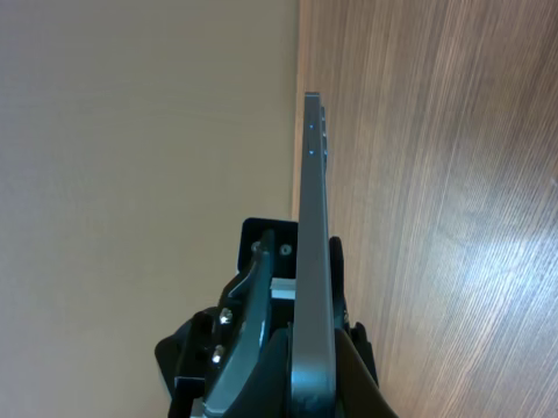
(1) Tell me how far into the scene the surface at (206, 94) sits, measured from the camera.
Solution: 51 centimeters
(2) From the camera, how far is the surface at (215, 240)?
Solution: 63 centimeters
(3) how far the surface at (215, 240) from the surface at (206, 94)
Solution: 24 centimeters
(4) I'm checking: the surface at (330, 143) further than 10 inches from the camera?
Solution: yes
